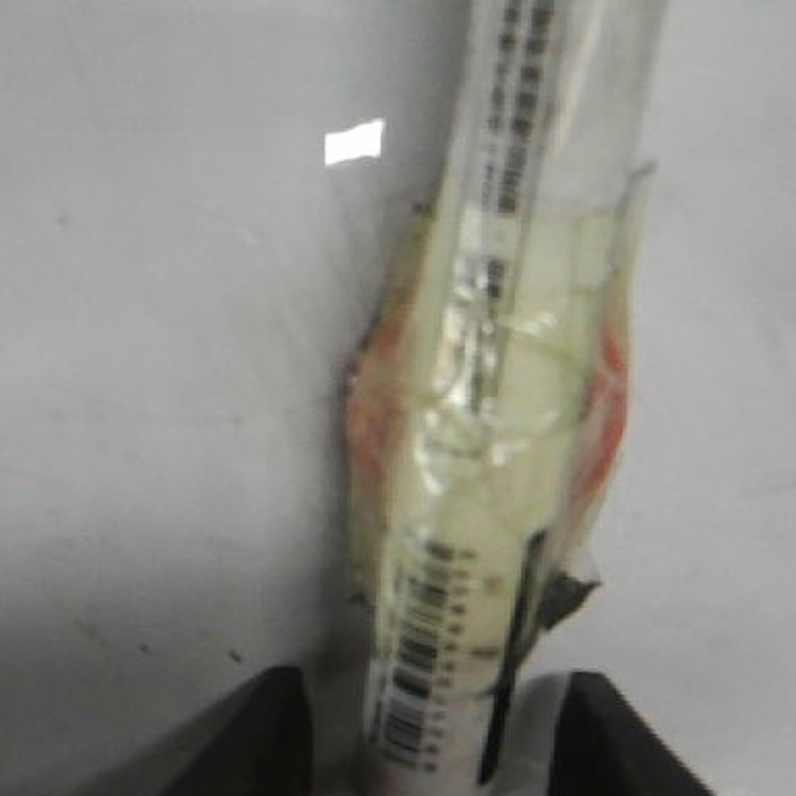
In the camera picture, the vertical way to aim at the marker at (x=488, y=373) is up.
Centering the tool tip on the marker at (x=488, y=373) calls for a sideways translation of 5 mm to the right.
